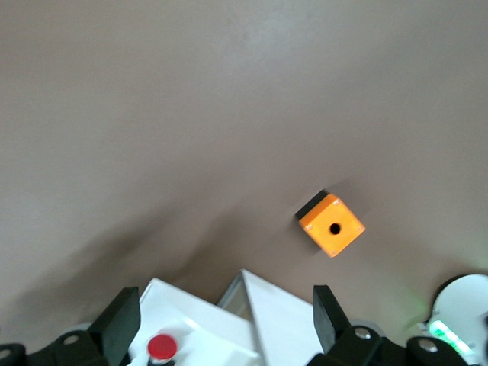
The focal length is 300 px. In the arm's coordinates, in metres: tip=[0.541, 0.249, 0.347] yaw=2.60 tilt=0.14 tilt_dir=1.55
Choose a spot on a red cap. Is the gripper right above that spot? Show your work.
Red cap: pixel (162, 347)
Where the gripper would land: (222, 171)
Offset right in the image: about -0.091 m
Offset up in the image: about -0.215 m
Image right, in the arm's axes = (cos(yaw), sin(yaw)) = (cos(2.60), sin(2.60)) = (-0.857, 0.516)
Image up, in the arm's axes = (-sin(yaw), cos(yaw)) = (-0.516, -0.857)
Move = offset right * image right + offset up * image up = -0.091 * (-0.857, 0.516) + (-0.215) * (-0.516, -0.857) = (0.189, 0.137) m
Target = tip + move = (0.541, 0.249) + (0.189, 0.137) = (0.730, 0.386) m
Distance to move = sqrt(0.189^2 + 0.137^2) = 0.233 m
Lined up (within 0.02 m)? 0.233 >= 0.02, so no
